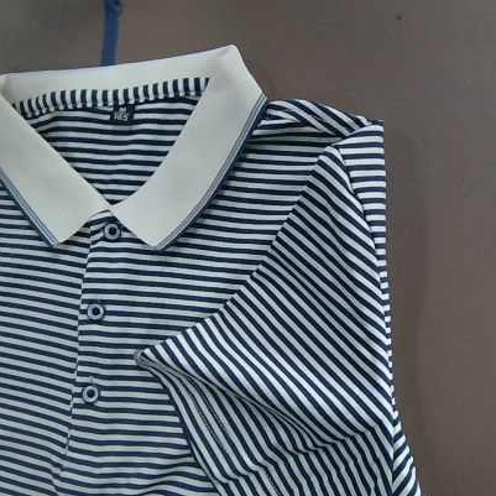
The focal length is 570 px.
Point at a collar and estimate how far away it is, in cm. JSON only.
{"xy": [48, 191], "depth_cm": 35.8}
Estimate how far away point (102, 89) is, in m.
0.356
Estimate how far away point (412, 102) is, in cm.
32.9
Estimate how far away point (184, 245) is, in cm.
34.6
